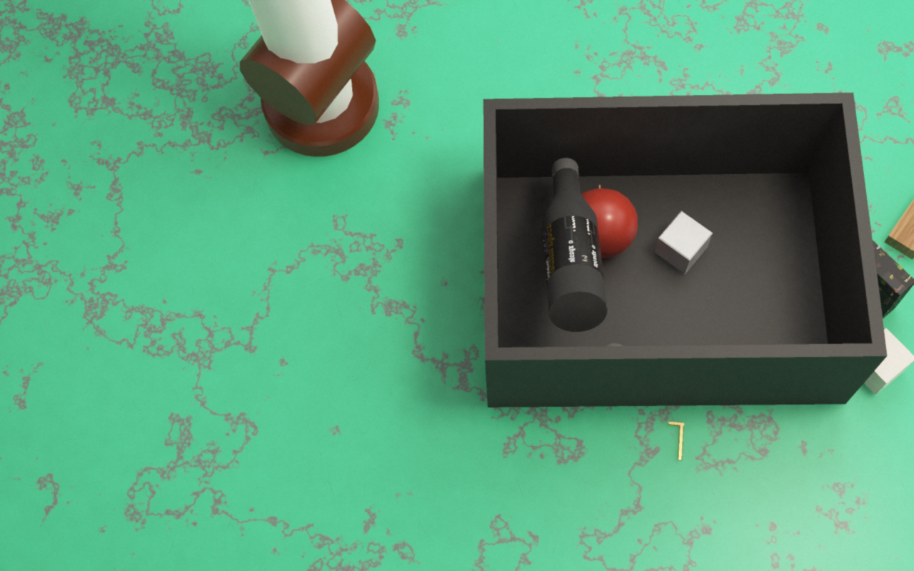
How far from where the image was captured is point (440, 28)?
5.346 ft

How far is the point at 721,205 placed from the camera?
152.0 cm

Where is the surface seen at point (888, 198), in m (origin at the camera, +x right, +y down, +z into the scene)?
(0.513, -0.103, 1.518)

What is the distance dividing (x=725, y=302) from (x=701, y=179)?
15.9 centimetres

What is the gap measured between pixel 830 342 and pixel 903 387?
0.09 meters

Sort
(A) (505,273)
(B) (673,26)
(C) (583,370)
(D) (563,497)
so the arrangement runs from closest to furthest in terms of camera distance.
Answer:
(C) (583,370) → (D) (563,497) → (A) (505,273) → (B) (673,26)

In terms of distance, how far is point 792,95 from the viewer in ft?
4.53

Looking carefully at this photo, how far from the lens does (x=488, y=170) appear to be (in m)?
1.36

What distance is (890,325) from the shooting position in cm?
146.0

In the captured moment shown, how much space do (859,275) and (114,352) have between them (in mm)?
834

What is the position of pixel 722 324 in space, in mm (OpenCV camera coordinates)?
(304, 45, 1465)

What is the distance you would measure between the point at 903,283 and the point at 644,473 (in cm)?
34.9

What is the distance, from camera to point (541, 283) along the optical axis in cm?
149.2

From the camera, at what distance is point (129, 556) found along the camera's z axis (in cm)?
139.6

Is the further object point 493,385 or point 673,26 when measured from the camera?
point 673,26

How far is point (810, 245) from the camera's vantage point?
1.50 meters

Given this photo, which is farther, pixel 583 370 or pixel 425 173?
pixel 425 173

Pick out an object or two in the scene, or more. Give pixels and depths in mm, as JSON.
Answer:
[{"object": "bottle", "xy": [573, 255], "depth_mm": 1331}, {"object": "hex key", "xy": [680, 437], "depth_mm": 1417}]
